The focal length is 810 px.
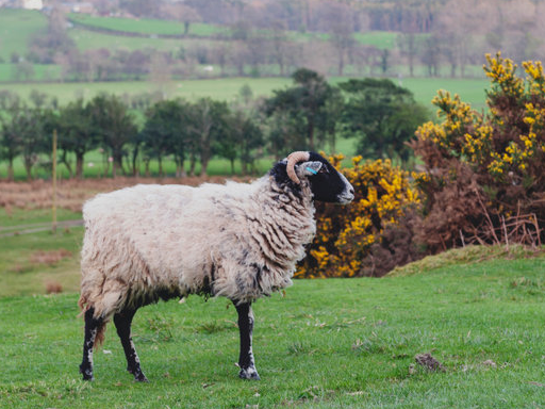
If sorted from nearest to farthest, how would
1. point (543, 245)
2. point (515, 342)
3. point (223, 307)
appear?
point (515, 342), point (223, 307), point (543, 245)

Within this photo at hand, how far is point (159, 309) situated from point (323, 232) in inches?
610

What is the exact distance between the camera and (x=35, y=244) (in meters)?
60.7

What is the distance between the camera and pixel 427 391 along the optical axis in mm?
8982

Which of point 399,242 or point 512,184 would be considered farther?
point 399,242

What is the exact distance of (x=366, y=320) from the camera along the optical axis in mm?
14637

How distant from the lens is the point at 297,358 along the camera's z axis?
38.7ft

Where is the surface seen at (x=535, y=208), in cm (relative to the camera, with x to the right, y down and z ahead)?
(781, 12, 2348)

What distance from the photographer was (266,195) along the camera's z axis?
11.5 meters

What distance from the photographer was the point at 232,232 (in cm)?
1112

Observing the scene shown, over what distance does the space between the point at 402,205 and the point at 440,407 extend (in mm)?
23141

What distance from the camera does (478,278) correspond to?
19.6m

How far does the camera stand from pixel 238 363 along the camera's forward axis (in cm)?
1095

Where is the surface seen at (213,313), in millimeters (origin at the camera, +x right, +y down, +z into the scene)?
(-1273, 2364, 17683)

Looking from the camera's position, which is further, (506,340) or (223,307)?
(223,307)

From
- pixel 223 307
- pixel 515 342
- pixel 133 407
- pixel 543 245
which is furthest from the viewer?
pixel 543 245

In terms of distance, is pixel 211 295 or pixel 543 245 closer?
pixel 211 295

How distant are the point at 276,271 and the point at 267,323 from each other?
422cm

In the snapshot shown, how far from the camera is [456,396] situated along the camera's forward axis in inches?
334

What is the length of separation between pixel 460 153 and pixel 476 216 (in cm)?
260

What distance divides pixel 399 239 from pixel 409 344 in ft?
59.0

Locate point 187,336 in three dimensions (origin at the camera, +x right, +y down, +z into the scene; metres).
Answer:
(-1.53, 2.39, 14.87)

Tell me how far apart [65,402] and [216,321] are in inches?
242
